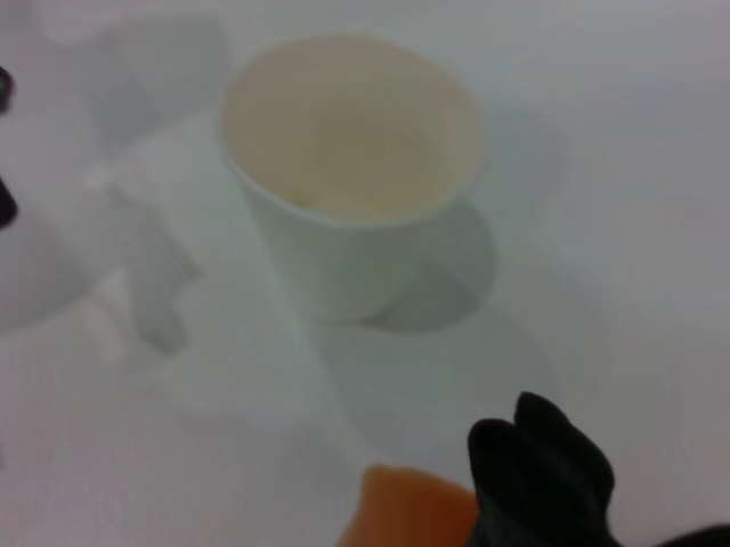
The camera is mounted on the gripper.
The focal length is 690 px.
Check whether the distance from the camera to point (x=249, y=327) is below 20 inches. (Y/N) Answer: Y
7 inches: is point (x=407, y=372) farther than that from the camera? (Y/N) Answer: Y
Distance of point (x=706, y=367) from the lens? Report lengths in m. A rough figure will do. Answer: 0.28 metres
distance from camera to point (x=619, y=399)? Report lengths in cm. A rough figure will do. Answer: 27 centimetres
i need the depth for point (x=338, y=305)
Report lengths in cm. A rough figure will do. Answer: 25 centimetres
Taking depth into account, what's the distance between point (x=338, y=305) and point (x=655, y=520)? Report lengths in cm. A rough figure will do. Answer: 14 centimetres
